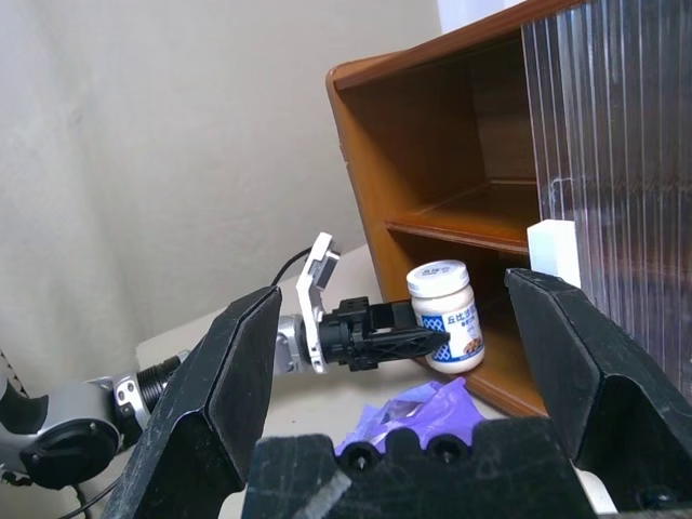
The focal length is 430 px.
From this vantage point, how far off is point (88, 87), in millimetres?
Estimated at 607 mm.
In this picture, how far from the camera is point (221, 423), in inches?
It's roughly 2.6 in from the lens.
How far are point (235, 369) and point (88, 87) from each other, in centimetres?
Estimated: 69.1 cm.
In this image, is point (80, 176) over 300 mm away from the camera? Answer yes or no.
yes
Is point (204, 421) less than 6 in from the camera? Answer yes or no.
yes
